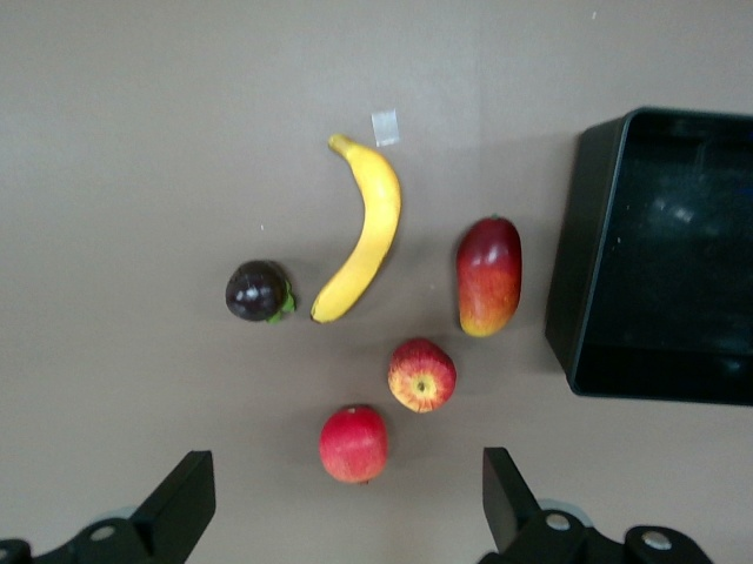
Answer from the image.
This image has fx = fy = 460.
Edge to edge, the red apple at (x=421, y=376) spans seven centimetres.
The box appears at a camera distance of forty-eight centimetres.
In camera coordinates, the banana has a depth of forty-three centimetres.
